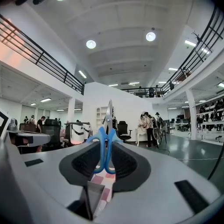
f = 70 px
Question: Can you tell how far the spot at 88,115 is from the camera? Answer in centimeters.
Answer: About 355.3 cm.

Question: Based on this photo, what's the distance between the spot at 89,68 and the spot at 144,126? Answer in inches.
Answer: About 226.1 in.

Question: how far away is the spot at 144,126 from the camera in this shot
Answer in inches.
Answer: About 111.9 in.

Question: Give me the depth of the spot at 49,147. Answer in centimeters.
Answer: About 111.1 cm.

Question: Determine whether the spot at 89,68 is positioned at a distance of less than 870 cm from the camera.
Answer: Yes.

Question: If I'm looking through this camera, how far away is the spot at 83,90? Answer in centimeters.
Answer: About 402.6 cm.

